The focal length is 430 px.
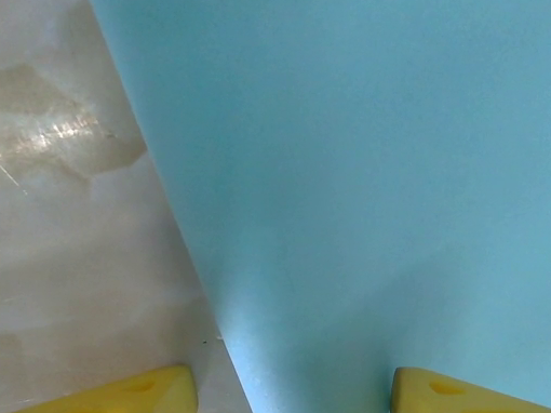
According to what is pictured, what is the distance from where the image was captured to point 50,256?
0.08m

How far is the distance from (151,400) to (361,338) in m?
0.05

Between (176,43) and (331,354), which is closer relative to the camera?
(176,43)

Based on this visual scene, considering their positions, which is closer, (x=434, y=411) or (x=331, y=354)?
(x=434, y=411)

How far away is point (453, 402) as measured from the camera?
0.07 metres

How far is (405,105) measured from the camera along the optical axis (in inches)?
3.24

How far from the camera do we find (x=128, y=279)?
82mm

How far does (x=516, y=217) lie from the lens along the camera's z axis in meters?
0.10

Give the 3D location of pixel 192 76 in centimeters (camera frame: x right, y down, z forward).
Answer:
(-1.4, -2.2, 7.3)

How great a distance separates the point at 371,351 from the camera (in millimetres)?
95

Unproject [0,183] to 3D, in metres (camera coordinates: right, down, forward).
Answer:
(-0.046, -0.004, 0.072)

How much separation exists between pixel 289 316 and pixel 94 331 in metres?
0.04

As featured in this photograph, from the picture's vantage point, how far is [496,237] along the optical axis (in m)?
0.10

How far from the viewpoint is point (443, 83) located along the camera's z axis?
0.08m

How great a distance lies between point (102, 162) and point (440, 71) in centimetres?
6.5

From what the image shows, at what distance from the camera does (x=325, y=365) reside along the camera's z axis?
0.306ft

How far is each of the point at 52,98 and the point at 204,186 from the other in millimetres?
28

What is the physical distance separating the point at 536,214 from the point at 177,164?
0.08m

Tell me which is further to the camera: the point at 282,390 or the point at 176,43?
the point at 282,390

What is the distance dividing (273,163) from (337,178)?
0.01 metres

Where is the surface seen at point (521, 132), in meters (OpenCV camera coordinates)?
(0.053, -0.016, 0.090)
